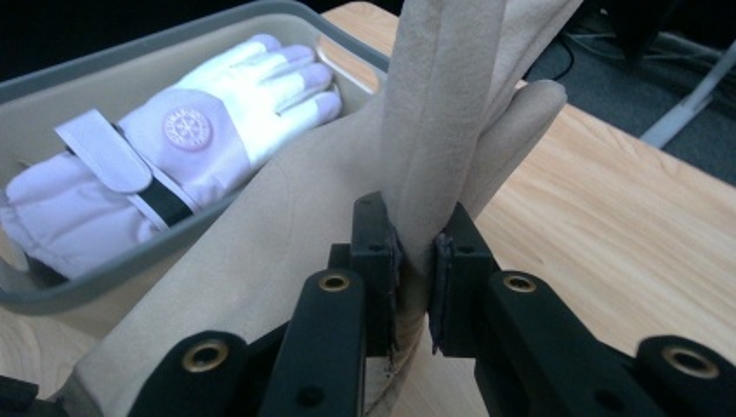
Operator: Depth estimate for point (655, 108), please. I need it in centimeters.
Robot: 135.2 centimeters
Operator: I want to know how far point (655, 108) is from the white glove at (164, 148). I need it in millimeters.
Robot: 1645 millimeters
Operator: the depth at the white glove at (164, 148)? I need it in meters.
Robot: 0.243 meters
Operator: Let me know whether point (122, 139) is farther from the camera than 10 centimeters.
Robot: yep
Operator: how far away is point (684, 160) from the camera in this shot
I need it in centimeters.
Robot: 119.4 centimeters
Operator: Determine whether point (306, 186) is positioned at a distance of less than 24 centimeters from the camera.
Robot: yep
